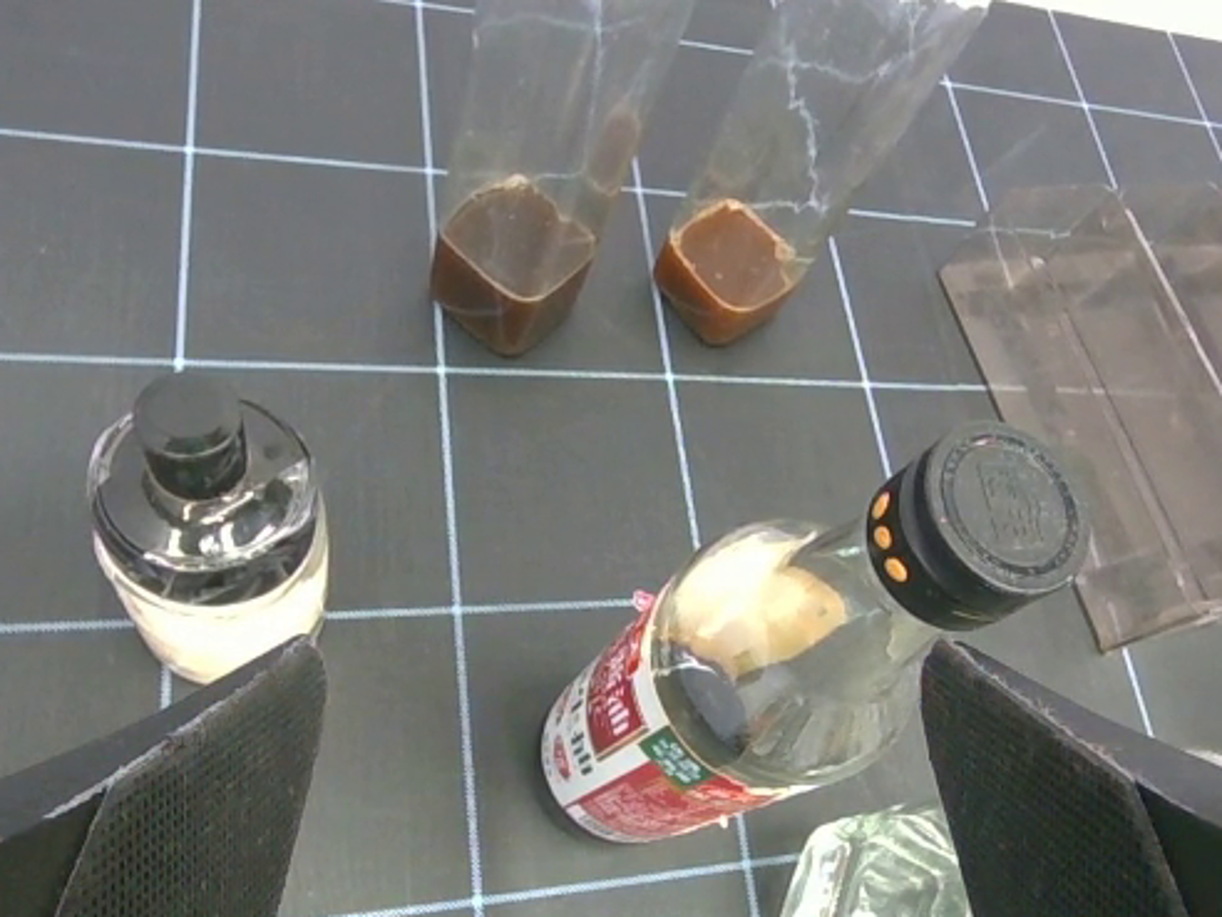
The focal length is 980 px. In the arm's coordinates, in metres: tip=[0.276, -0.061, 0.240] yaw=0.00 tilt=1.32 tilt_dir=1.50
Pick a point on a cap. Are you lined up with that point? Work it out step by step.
Cap: at (979, 525)
Going straight down, the gripper lands at: (455, 853)
Gap right in the image ≈ 0.054 m
Gap up in the image ≈ 0.021 m
Image right, in the arm's axes = (cos(yaw), sin(yaw)) = (cos(0.00), sin(0.00)) = (1.000, 0.000)
Image up, in the arm's axes = (-sin(yaw), cos(yaw)) = (0.000, 1.000)
Move = gap right × image right + gap up × image up = 0.054 × (1.000, 0.000) + 0.021 × (0.000, 1.000) = (0.054, 0.021) m
Target = tip + move = (0.276, -0.061) + (0.054, 0.021) = (0.330, -0.040) m
Distance to move = √(0.054² + 0.021²) = 0.058 m
Lined up (within 0.02 m)? 0.058 ≥ 0.02, so no
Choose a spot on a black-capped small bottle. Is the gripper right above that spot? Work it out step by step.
Black-capped small bottle: at (207, 510)
Going straight down, the gripper lands at: (455, 853)
Gap right in the image ≈ -0.082 m
Gap up in the image ≈ 0.067 m
Image right, in the arm's axes = (cos(yaw), sin(yaw)) = (cos(0.00), sin(0.00)) = (1.000, 0.000)
Image up, in the arm's axes = (-sin(yaw), cos(yaw)) = (0.000, 1.000)
Move = gap right × image right + gap up × image up = -0.082 × (1.000, 0.000) + 0.067 × (0.000, 1.000) = (-0.082, 0.067) m
Target = tip + move = (0.276, -0.061) + (-0.082, 0.067) = (0.194, 0.006) m
Distance to move = √((-0.082)² + 0.067²) = 0.106 m
Lined up (within 0.02 m)? 0.106 ≥ 0.02, so no
